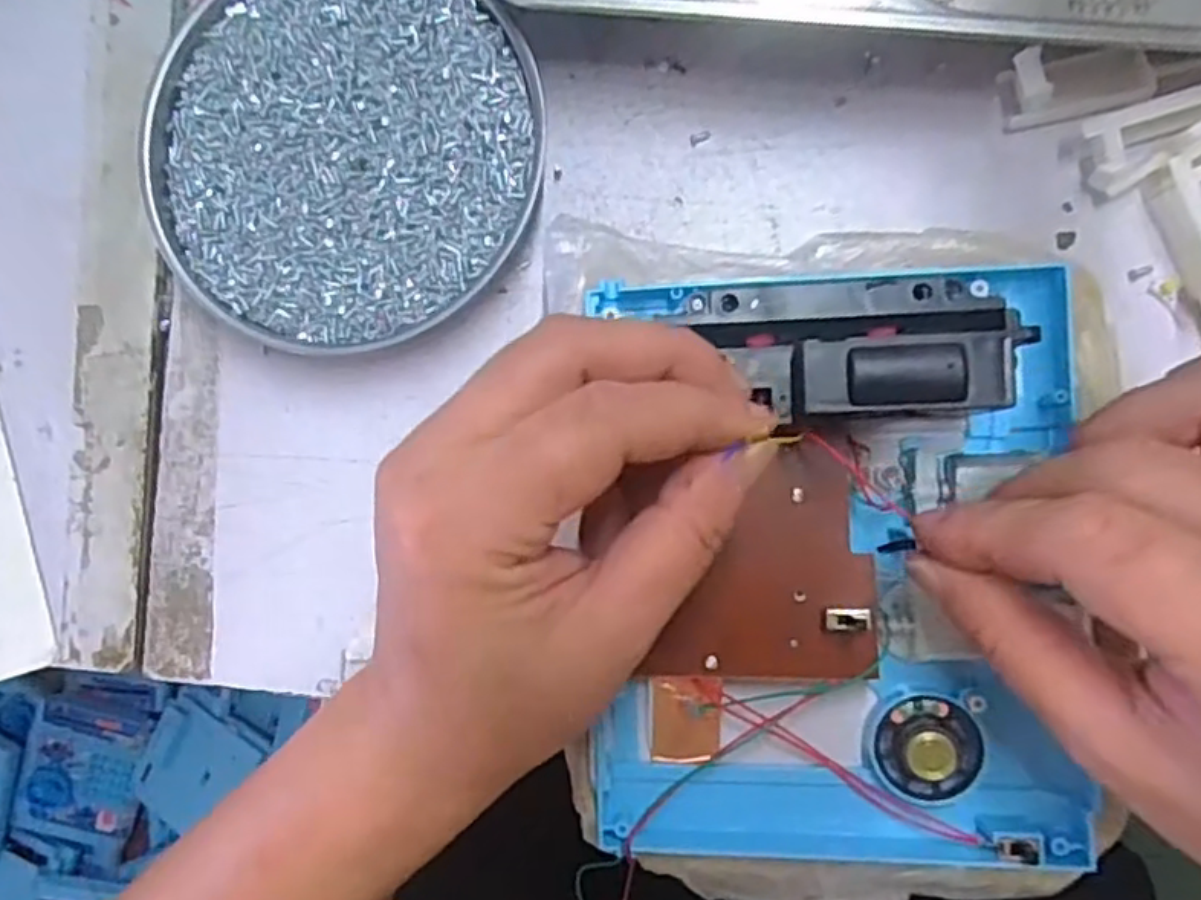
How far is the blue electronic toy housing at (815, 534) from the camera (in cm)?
24.0
